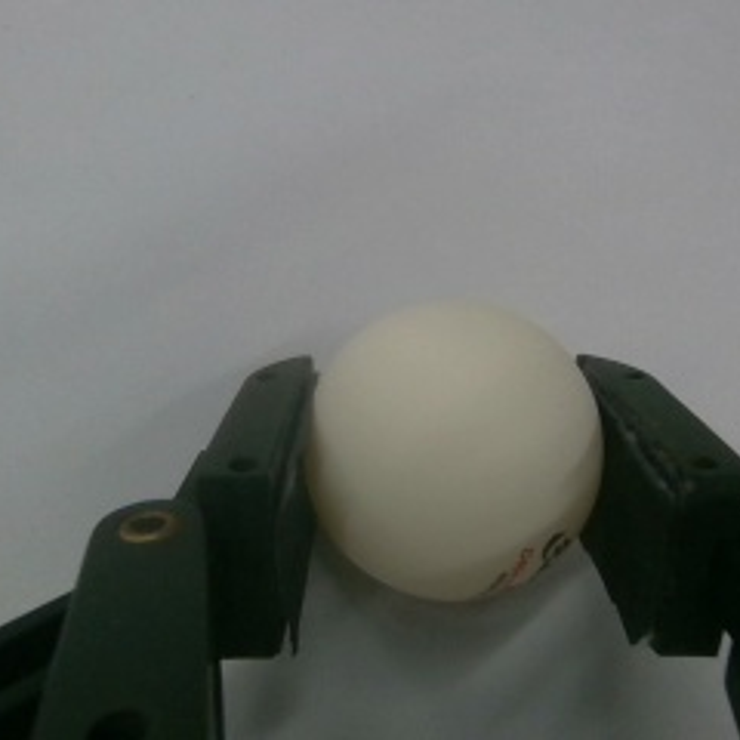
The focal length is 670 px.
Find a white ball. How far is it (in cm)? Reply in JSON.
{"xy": [454, 454], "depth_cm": 6.9}
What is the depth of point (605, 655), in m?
0.099
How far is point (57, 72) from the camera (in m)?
0.155
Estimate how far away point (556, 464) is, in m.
0.072
